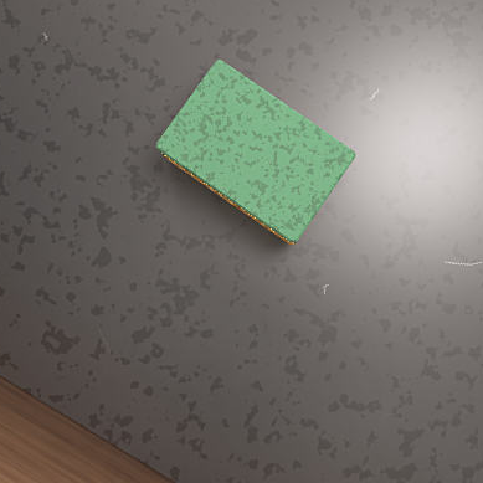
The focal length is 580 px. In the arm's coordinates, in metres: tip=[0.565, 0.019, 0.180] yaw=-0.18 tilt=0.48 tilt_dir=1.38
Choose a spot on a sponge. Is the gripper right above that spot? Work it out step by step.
Sponge: at (255, 152)
Spot straight below the gripper: (257, 332)
Offset right in the image ~ 0.001 m
Offset up in the image ~ 0.099 m
Image right, in the arm's axes = (cos(yaw), sin(yaw)) = (cos(-0.18), sin(-0.18)) = (0.984, -0.179)
Image up, in the arm's axes = (-sin(yaw), cos(yaw)) = (0.179, 0.984)
Move = offset right * image right + offset up * image up = 0.001 * (0.984, -0.179) + 0.099 * (0.179, 0.984) = (0.019, 0.097) m
Goal = tip + move = (0.565, 0.019) + (0.019, 0.097) = (0.584, 0.116) m
Length of the move = sqrt(0.019**2 + 0.097**2) = 0.099 m
Lined up (within 0.02 m)? 0.099 >= 0.02, so no
